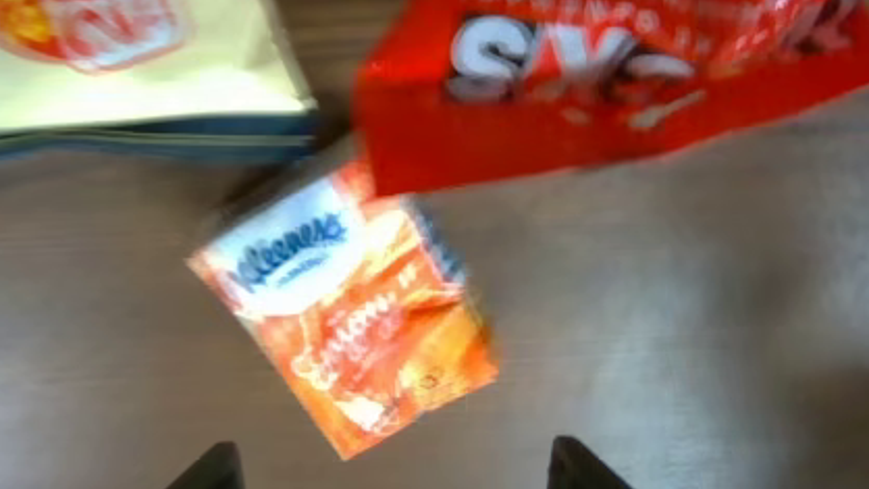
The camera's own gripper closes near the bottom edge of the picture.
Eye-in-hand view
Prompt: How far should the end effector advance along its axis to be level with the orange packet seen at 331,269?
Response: ~7.3 cm

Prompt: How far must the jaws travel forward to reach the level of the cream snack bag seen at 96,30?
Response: ~6.1 cm

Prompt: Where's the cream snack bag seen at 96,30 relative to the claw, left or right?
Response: left

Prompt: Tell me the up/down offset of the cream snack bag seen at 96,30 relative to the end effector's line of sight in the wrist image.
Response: 5.1 cm up

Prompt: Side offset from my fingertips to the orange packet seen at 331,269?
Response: 1.6 cm to the left

